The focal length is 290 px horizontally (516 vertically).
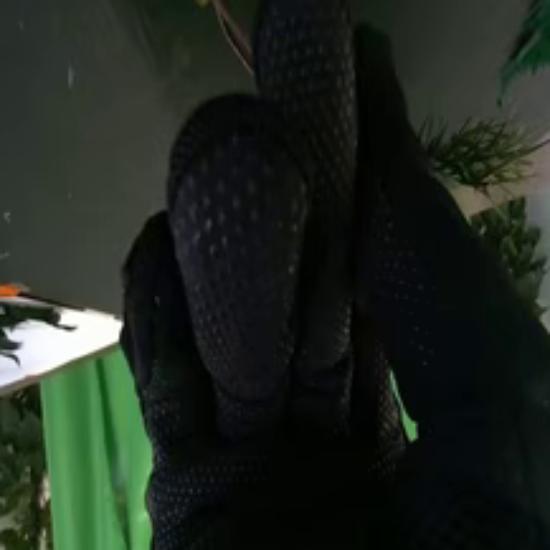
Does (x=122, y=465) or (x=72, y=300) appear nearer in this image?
(x=72, y=300)

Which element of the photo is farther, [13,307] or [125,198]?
[13,307]

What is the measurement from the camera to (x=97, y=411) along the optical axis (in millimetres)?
1272

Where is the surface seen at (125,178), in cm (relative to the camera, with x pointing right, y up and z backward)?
(-7.8, 2.8, -15.0)

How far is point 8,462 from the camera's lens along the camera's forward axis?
232.3 cm

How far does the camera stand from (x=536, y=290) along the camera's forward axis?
2457 millimetres

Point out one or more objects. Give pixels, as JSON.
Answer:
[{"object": "fern leaf", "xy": [536, 49]}, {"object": "sprig", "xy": [477, 150]}]

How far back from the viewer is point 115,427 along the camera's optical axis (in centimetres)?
126.4

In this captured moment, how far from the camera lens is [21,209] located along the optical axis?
13.7 centimetres

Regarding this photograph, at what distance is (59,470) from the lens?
1.215 m

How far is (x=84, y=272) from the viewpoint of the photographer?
20.5 cm

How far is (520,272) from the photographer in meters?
2.468

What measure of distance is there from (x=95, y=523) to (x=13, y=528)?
183.9cm

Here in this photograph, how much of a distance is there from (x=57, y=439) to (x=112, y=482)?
0.260 metres

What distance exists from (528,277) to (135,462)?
3.092 meters

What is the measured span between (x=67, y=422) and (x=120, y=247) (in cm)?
136.3

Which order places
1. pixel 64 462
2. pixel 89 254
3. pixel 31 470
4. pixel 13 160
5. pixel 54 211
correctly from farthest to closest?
pixel 31 470, pixel 64 462, pixel 89 254, pixel 54 211, pixel 13 160

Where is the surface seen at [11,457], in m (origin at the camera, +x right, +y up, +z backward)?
(-2.149, -0.838, -2.328)
